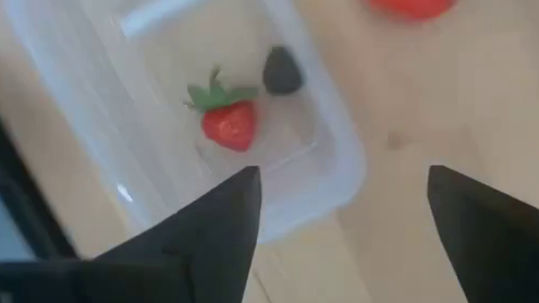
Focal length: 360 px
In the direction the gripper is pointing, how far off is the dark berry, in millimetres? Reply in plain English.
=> Only counting the approach direction, the dark berry is forward of the fingertip plane by 100 mm.
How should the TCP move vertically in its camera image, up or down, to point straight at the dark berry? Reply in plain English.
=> In the wrist camera image, pointing straight at the dark berry requires the gripper to move up.
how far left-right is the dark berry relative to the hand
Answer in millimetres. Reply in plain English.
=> The left/right displacement of the dark berry relative to the tool tip is 32 mm left.
